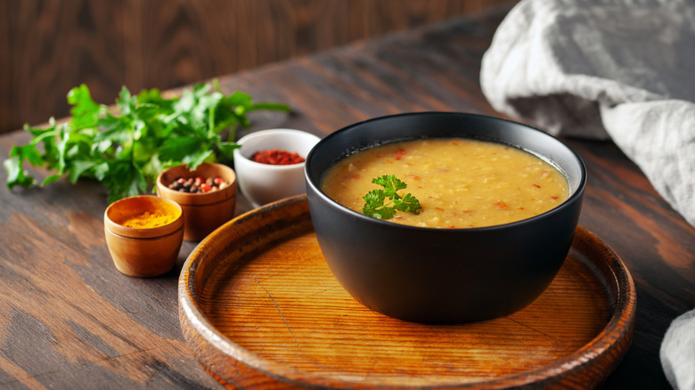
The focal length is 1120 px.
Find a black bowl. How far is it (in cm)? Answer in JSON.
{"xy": [444, 254], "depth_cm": 60.6}
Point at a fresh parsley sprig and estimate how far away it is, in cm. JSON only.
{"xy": [392, 196], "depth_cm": 64.8}
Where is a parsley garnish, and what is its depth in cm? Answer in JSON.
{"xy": [135, 136], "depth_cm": 81.3}
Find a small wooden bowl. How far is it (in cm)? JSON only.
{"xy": [143, 239], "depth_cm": 70.5}
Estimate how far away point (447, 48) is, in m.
1.083
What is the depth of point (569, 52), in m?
0.874
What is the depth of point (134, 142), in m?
0.806
